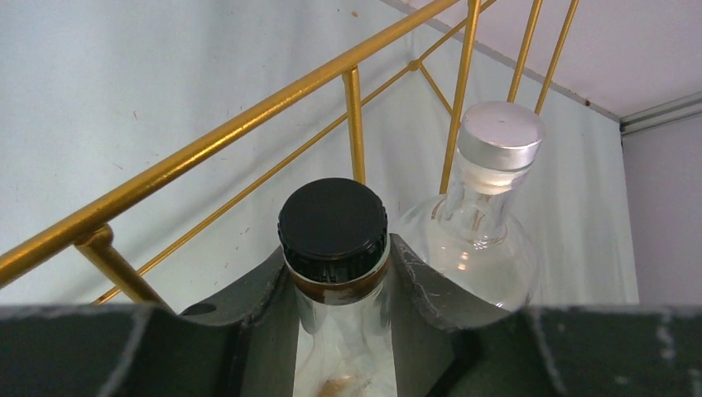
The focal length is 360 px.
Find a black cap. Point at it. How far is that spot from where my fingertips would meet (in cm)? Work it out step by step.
Where the fingertips would meet: at (347, 241), depth ≈ 14.9 cm
Black cap: at (332, 218), depth ≈ 9.1 cm
Ahead = object depth - fingertip depth = 9.1 - 14.9 = -5.8 cm
Right of the fingertips ≈ -0.3 cm
Down from the fingertips ≈ -1.3 cm
Straight-line distance = sqrt(ahead^2 + right^2 + down^2) = sqrt((-5.8)^2 + (-0.3)^2 + (-1.3)^2) = 6.0 cm
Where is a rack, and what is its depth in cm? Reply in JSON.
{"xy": [81, 231], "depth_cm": 7.0}
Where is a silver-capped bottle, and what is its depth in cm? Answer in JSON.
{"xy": [461, 231], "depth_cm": 18.4}
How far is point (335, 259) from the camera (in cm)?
8.4
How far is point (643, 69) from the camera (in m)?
0.53
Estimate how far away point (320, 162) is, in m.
0.33
